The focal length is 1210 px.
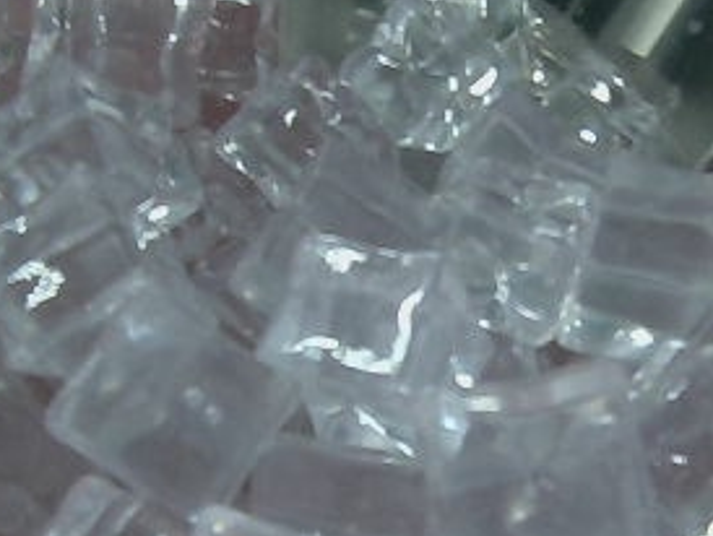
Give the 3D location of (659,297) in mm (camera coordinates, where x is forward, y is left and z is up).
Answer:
(184, -47, -5)

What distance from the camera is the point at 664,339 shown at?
18.0cm

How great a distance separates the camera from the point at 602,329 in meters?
0.18

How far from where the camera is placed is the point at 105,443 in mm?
161

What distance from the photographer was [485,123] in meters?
0.20

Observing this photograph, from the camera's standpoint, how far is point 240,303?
7.29 inches

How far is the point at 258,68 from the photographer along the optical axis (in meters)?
0.23

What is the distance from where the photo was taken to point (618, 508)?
161mm

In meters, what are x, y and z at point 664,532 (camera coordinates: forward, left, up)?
(0.159, -0.042, -0.036)

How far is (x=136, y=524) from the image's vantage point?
15.4 cm

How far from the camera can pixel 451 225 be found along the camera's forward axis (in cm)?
19.3
